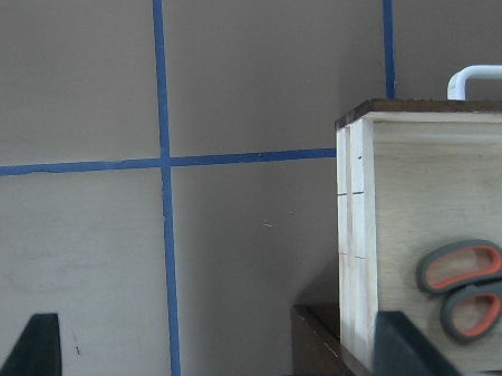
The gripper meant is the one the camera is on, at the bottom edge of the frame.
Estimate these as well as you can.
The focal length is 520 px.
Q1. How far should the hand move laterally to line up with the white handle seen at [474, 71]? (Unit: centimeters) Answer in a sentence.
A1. Lining my fingers up with the white handle seen at [474, 71] takes a sideways move of 23 centimeters right.

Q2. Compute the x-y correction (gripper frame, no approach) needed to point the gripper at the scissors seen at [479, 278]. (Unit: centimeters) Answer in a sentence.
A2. The in-plane displacement from the gripper axis to the scissors seen at [479, 278] amounts to 23 centimeters right and 5 centimeters down.

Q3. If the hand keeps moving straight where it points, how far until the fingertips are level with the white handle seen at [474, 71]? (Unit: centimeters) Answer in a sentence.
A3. Depth-wise, along the approach, the white handle seen at [474, 71] lies in front of the fingers by 27 centimeters.

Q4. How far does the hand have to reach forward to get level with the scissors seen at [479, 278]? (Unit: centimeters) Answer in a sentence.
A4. Ignoring sideways offset, the scissors seen at [479, 278] is ahead of the fingertips along the gripper's axis by 25 centimeters.

